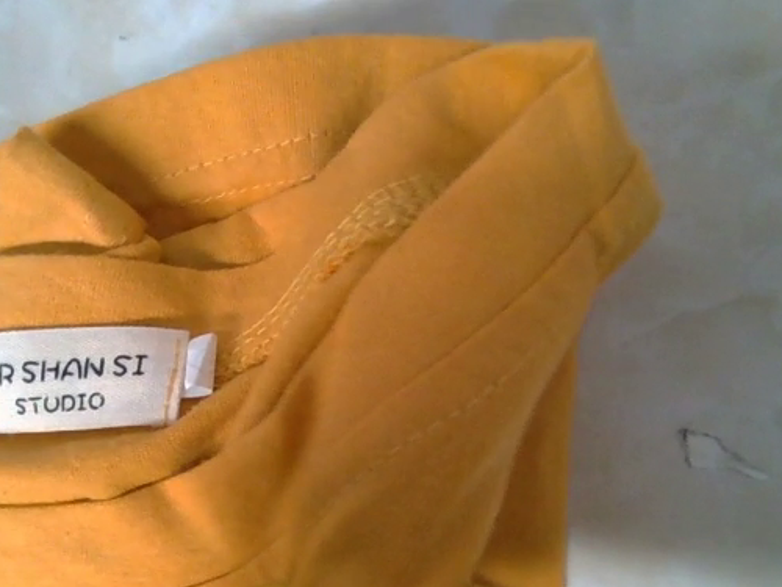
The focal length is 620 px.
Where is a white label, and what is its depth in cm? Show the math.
Location: (66, 378)
Endpoints: (72, 327), (77, 429)
Span in the image = sqrt((77 - 72)^2 + (429 - 327)^2) = 102 px
Actual span ≈ 1.9 cm
Distance from the camera = focal length * actual span / span in the image = 620 * 1.9 / 102 = 11.5 cm
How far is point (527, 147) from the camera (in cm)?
9.5
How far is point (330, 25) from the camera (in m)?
0.144
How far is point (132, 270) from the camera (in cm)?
11.5
